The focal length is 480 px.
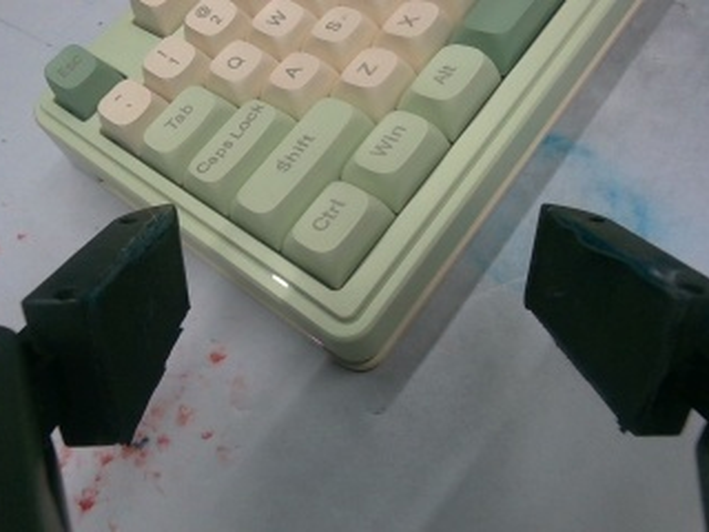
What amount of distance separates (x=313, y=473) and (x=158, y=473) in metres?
0.042

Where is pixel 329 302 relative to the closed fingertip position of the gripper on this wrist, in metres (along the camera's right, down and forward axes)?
(-0.006, 0.013, 0.000)

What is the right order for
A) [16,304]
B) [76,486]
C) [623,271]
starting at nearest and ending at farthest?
1. [623,271]
2. [76,486]
3. [16,304]

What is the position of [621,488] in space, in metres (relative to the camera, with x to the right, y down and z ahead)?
(0.054, 0.045, 0.099)

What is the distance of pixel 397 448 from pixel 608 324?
0.055 m

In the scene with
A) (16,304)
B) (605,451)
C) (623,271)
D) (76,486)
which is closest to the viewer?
(623,271)

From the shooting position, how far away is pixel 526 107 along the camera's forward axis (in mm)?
121

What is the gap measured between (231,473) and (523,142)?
0.112 m

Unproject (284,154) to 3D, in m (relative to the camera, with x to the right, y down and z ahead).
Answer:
(-0.017, -0.028, 0.119)

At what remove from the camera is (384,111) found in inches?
4.86

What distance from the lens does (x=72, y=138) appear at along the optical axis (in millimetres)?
146

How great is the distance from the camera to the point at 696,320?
7.1 cm

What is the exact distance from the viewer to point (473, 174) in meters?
0.116

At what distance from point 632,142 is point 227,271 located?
4.50 inches

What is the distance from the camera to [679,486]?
9.7 cm

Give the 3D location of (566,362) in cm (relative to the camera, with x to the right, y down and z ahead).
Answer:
(4.8, 2.2, 11.2)

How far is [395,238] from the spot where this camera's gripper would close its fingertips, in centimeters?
1.0

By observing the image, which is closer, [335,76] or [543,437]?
[543,437]

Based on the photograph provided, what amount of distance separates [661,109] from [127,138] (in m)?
0.148

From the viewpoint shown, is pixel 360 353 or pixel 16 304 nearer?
pixel 360 353

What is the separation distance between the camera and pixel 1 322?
156 mm

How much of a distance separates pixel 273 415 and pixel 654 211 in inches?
4.26

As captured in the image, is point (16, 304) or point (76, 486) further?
point (16, 304)

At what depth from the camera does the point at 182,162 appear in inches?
5.07

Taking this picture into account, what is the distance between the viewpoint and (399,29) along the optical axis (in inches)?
5.02

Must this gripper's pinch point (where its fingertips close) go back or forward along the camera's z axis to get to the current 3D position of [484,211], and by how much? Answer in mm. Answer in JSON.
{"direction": "forward", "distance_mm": 19}

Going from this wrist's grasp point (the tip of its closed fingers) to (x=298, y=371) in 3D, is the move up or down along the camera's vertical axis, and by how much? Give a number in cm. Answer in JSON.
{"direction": "down", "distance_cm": 3.2}
